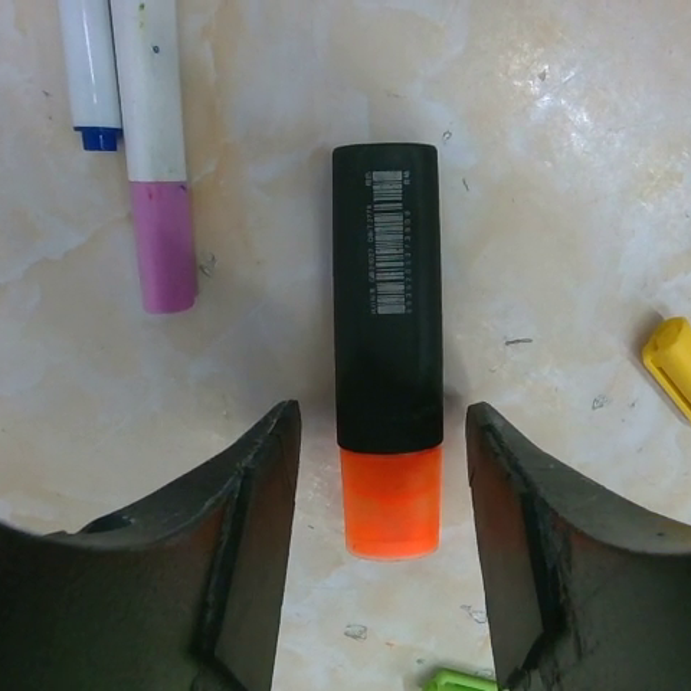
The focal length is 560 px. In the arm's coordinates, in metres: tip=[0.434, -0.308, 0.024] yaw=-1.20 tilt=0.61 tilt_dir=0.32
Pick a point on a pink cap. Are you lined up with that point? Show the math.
Pink cap: at (163, 222)
Going straight down, the gripper lands at: (386, 418)
Gap right in the image: about -0.051 m
Gap up in the image: about 0.052 m
Image right, in the arm's axes = (cos(yaw), sin(yaw)) = (cos(-1.20), sin(-1.20)) = (0.362, -0.932)
Image up, in the arm's axes = (-sin(yaw), cos(yaw)) = (0.932, 0.362)
Move = gap right * image right + gap up * image up = -0.051 * (0.362, -0.932) + 0.052 * (0.932, 0.362) = (0.030, 0.066) m
Target = tip + move = (0.434, -0.308) + (0.030, 0.066) = (0.464, -0.242) m
Distance to move = sqrt(0.030^2 + 0.066^2) = 0.072 m
Lined up (within 0.02 m)? 0.072 >= 0.02, so no
